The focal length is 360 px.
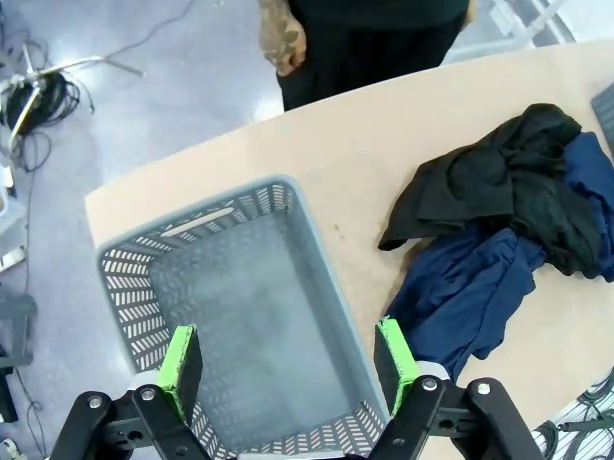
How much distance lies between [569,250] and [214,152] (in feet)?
1.57

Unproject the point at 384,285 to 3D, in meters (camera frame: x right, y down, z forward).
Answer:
(0.099, 0.071, 0.454)

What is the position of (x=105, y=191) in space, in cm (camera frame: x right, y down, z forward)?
(-28.3, -5.5, 45.4)

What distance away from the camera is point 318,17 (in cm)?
51.8

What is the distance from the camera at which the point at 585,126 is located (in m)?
0.50

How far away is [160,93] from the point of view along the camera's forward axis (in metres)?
1.38

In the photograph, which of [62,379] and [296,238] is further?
[62,379]

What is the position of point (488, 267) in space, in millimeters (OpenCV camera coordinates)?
(199, 41, 362)

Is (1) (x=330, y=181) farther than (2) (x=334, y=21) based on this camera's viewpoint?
No

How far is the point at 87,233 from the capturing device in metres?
1.31

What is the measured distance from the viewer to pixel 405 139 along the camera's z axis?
0.48 m

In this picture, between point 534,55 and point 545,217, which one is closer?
point 545,217

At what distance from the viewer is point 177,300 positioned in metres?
0.44

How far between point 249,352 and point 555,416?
683 mm

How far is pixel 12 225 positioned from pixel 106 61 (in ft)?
2.88

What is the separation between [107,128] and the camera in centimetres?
135.6

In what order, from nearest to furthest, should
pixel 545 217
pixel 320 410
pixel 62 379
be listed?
pixel 545 217, pixel 320 410, pixel 62 379

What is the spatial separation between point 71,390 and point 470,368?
1572mm

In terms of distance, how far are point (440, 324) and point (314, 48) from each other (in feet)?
1.68

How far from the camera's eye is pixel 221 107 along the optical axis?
4.530ft

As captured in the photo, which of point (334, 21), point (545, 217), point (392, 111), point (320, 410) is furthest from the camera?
point (334, 21)

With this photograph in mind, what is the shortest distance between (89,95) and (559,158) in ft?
5.68

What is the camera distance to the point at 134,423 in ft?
0.28
